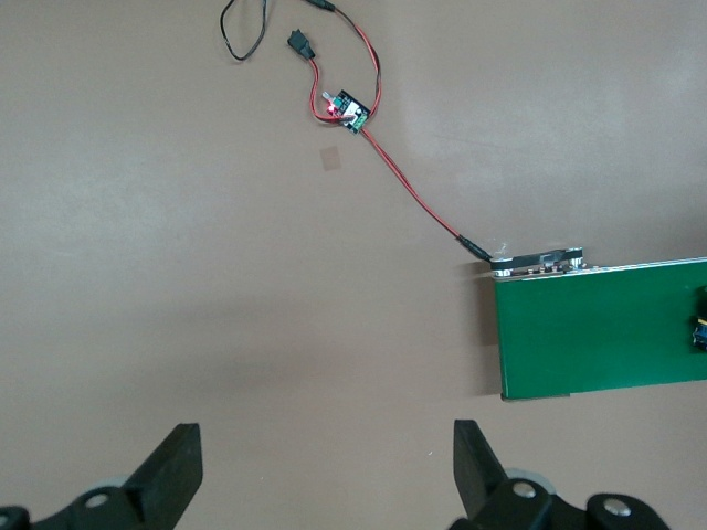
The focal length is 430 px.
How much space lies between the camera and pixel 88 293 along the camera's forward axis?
600 mm

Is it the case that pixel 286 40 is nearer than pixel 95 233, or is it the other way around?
pixel 286 40

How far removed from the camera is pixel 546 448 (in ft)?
1.984

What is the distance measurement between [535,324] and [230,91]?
488 millimetres

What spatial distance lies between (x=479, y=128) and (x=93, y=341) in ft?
2.008

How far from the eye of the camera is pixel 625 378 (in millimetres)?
516

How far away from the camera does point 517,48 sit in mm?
542

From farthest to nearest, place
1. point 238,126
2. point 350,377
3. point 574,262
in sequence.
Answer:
point 350,377 → point 238,126 → point 574,262

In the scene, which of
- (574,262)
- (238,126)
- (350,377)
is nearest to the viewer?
(574,262)

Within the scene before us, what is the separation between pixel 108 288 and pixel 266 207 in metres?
0.254

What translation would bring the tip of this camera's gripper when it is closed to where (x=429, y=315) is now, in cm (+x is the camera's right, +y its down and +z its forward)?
(10.9, 0.0, 42.4)

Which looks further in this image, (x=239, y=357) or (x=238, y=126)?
(x=239, y=357)

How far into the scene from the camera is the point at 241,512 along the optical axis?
0.633 meters

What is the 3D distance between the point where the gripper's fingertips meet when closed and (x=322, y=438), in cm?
48.7

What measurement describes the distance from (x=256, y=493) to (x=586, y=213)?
0.610 m

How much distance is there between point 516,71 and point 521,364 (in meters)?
0.372

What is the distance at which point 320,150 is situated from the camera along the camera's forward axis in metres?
0.566

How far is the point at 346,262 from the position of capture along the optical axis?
1.914 feet

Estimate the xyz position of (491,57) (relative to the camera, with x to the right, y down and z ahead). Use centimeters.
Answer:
(17.2, -27.2, 54.5)

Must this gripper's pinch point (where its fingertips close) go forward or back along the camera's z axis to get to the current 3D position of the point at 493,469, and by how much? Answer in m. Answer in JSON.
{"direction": "back", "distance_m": 0.048}

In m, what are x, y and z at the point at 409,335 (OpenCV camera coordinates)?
(0.072, 0.090, 0.592)

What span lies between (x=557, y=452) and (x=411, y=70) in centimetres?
56.3

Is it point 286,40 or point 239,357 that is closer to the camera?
point 286,40

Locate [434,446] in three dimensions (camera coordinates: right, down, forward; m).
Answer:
(0.111, 0.253, 0.610)

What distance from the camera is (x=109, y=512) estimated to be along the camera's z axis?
9.8 cm

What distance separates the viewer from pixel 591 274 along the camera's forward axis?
0.504m

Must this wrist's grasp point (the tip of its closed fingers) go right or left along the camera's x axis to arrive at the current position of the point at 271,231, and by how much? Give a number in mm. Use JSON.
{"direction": "left", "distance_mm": 106}
